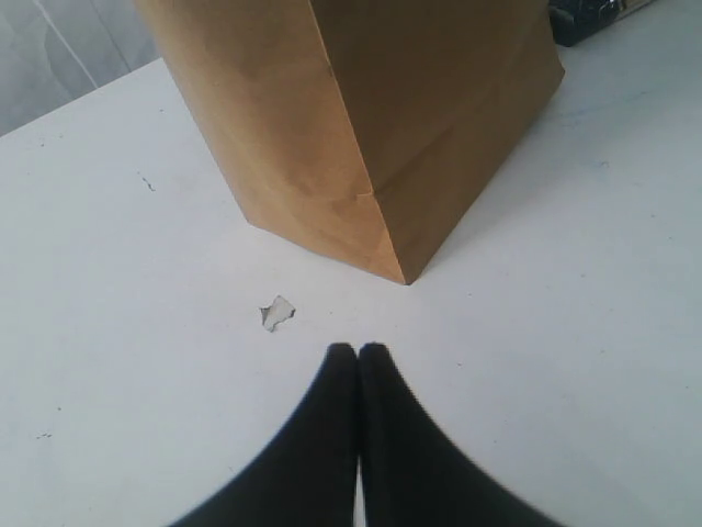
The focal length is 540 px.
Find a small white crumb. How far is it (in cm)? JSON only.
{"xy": [276, 312], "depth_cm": 32.2}
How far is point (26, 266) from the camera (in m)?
0.42
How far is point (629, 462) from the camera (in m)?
0.22
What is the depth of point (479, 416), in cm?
24.7
